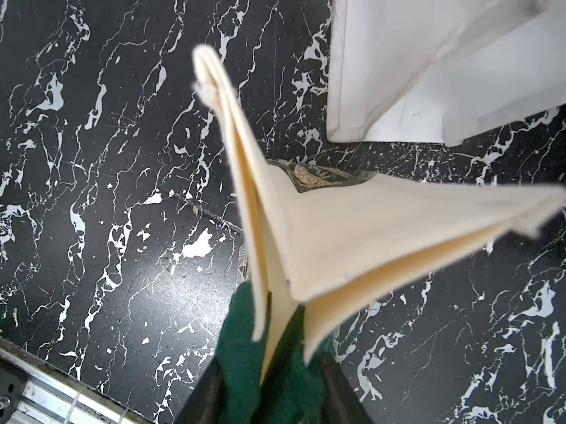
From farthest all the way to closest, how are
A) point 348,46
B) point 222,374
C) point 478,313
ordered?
point 478,313 > point 348,46 > point 222,374

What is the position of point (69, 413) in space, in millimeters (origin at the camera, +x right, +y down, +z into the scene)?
(-277, 244, 325)

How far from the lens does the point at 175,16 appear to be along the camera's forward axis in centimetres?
29.3

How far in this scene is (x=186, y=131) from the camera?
301mm

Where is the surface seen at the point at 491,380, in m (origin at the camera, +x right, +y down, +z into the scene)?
(0.245, 0.186, 0.315)

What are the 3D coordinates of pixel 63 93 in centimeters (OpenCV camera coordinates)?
(-25.7, -12.9, 29.9)

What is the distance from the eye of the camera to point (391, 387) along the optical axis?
1.039 feet

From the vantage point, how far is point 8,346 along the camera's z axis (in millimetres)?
321

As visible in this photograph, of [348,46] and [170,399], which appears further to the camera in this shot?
[170,399]

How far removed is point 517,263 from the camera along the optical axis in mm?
306

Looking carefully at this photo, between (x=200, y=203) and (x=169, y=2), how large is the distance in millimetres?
211

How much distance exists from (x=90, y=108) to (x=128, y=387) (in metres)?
0.322

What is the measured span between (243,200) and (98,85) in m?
0.327

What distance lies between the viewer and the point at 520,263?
30.6cm

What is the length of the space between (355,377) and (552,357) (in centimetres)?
22.7

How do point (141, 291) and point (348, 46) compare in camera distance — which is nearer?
point (348, 46)

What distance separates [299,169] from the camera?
0.296m

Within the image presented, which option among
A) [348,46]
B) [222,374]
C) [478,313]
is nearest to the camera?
[222,374]

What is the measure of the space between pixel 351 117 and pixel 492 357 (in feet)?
1.006

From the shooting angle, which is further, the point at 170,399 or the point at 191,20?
the point at 170,399

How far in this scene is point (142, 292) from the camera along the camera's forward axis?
1.027ft

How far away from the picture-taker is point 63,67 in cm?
29.8

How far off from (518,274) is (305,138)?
28.1 centimetres
